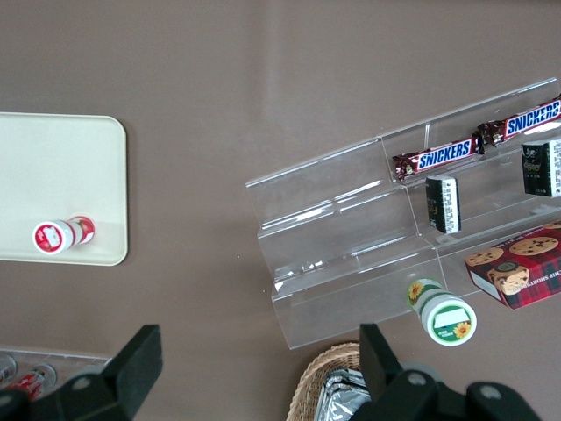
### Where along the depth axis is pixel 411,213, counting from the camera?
about 58.2 cm

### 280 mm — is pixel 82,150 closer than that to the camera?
no

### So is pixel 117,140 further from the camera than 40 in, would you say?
no

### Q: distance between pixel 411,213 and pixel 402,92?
about 19.7 cm

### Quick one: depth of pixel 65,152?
about 60.3 cm

